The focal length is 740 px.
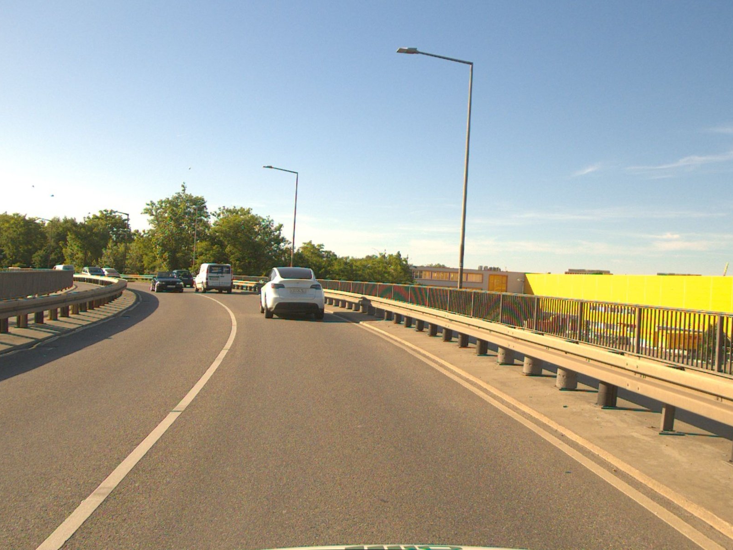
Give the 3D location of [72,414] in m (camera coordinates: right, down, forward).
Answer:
(-3.13, 1.41, 7.86)

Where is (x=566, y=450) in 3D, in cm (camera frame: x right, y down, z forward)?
(176, 146, 650)

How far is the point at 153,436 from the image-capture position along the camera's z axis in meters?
6.85

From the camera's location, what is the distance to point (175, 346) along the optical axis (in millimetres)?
14824

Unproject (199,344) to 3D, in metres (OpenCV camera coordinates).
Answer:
(-3.43, 1.36, 15.22)

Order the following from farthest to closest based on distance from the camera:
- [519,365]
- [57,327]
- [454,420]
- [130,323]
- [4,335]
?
[130,323] → [57,327] → [4,335] → [519,365] → [454,420]

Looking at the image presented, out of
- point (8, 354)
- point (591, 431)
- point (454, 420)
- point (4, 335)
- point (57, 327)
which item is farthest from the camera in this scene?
point (57, 327)

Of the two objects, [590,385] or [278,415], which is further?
[590,385]

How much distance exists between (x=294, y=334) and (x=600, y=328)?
23.4 feet

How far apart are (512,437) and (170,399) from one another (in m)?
4.11

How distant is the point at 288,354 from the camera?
13.7 metres

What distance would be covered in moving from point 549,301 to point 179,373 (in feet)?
32.6

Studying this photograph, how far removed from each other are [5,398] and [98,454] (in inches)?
139

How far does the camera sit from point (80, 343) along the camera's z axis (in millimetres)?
15355

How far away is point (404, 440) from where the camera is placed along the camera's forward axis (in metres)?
6.88

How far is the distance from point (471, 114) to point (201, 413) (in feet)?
64.2

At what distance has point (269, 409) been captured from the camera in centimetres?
819

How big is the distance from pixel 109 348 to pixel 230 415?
7.32 m

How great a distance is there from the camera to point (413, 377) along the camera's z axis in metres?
11.0

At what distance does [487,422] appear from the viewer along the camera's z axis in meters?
7.74

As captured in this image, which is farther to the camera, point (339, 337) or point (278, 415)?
point (339, 337)

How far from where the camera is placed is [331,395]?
30.9 feet

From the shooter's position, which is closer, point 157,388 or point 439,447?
point 439,447
